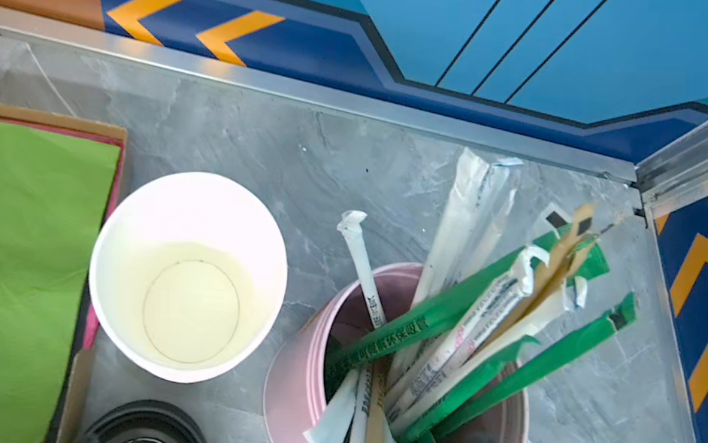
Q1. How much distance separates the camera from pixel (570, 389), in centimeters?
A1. Approx. 45.6 cm.

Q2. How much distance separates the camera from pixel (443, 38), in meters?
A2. Approx. 0.449 m.

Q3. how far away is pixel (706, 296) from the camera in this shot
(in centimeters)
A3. Approx. 54.9 cm.

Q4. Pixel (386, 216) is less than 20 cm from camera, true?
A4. No.

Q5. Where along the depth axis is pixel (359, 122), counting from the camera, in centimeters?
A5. Approx. 48.4 cm.

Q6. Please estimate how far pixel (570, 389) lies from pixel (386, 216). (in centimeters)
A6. Approx. 19.7 cm.

